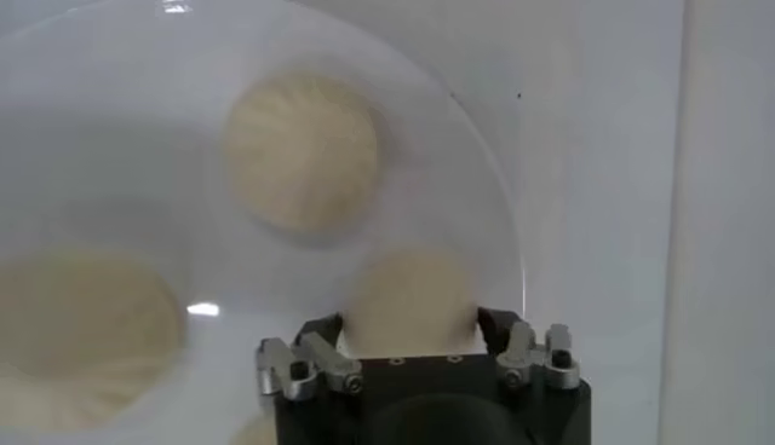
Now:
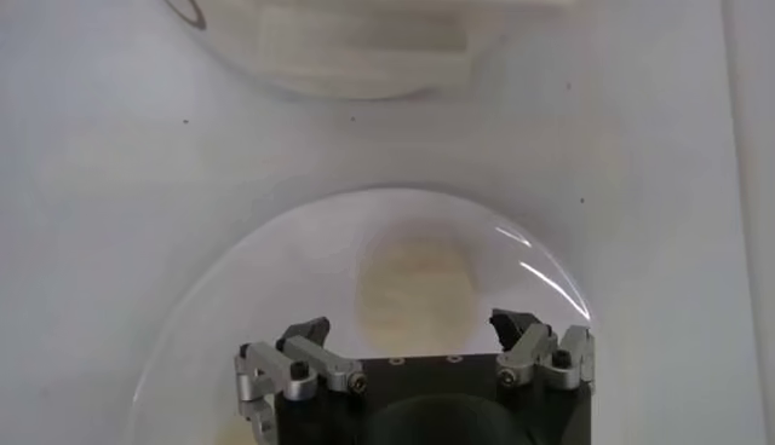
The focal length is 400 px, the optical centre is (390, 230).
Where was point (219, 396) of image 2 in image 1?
[14, 237]
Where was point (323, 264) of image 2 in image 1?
[195, 93]
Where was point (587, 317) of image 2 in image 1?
[510, 226]
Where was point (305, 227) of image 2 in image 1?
[174, 36]
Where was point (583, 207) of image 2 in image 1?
[524, 107]
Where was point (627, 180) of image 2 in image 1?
[575, 90]
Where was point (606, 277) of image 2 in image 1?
[537, 190]
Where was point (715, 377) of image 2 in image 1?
[628, 317]
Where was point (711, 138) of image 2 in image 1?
[664, 68]
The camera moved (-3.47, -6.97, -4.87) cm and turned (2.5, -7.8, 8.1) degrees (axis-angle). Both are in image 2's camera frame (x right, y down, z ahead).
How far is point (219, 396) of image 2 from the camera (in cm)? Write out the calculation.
Same point in image 1: (14, 237)
Lens distortion: small
With the camera's turn undone = (14, 237) rotated by (-2.5, 7.8, -8.1) degrees = (109, 297)
Shift in x = 109 - 219 = -110 px
Pixels from centre = 109 - 390 = -281 px
Depth = (focal length * move right - pixels from centre * move ahead) / shift = (400 * (-3.47) - (-281) * (-4.87)) / (-110) = (-1388 - 1368.47) / (-110) = -2756.47 / (-110) = 25.1 cm
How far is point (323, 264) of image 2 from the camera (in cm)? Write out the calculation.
Same point in image 1: (195, 93)
Lens distortion: small
With the camera's turn undone = (195, 93) rotated by (-2.5, 7.8, -8.1) degrees = (246, 142)
Shift in y = 142 - 264 = -122 px
Pixels from centre = 142 - 230 = -88 px
Depth = (focal length * move down - pixels from centre * move ahead) / shift = (400 * (-6.97) - (-88) * (-4.87)) / (-122) = (-2788 - 428.56) / (-122) = -3216.56 / (-122) = 26.4 cm
